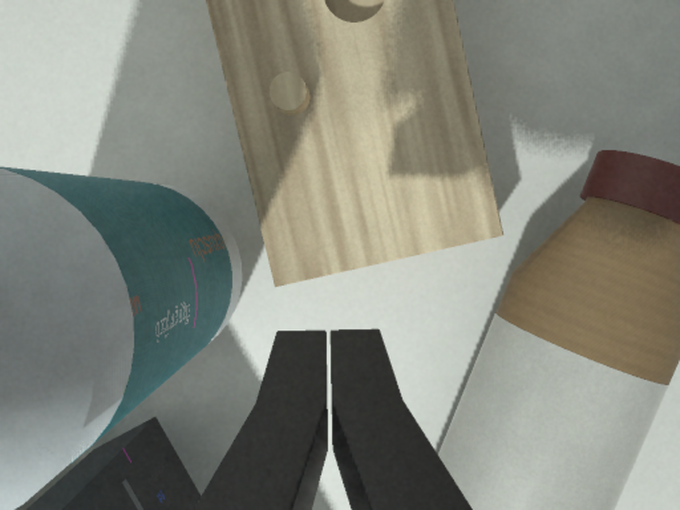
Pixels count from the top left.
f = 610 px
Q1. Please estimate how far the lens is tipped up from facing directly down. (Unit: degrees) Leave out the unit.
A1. 5

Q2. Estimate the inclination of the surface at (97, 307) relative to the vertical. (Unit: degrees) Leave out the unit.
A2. 0

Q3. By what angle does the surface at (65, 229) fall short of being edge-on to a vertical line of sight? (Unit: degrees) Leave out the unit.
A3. 0

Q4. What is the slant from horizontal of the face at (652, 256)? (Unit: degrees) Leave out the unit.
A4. 24

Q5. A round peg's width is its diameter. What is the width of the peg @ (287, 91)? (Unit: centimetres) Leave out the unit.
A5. 1.0

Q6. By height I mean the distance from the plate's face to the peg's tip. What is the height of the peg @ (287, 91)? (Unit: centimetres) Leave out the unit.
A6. 0.9

